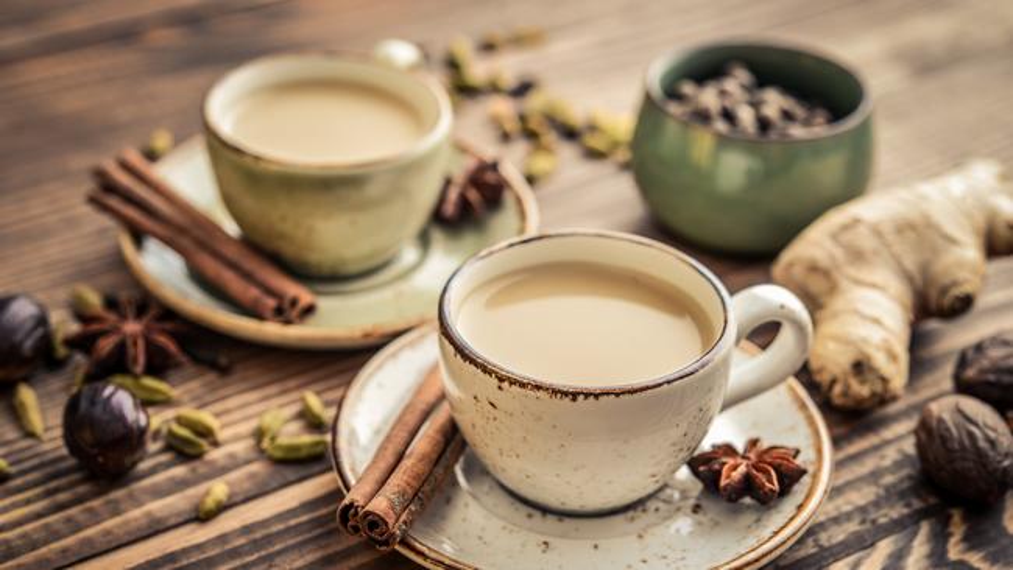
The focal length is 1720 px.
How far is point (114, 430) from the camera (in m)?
0.547
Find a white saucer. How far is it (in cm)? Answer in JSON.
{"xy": [335, 296], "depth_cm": 63.2}
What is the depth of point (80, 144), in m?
0.728
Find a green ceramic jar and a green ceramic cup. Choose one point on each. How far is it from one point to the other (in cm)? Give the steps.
Green ceramic jar: pixel (742, 165), depth ≈ 64.2 cm
Green ceramic cup: pixel (329, 190), depth ≈ 60.5 cm
Difference across the image ≈ 15.1 cm
Depth difference = 64.2 - 60.5 = 3.7 cm
Total distance = sqrt(difference across the image^2 + depth difference^2) = sqrt(15.1^2 + 3.7^2) = 15.5 cm
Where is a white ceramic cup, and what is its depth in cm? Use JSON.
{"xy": [621, 415], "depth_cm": 49.0}
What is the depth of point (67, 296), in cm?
63.8
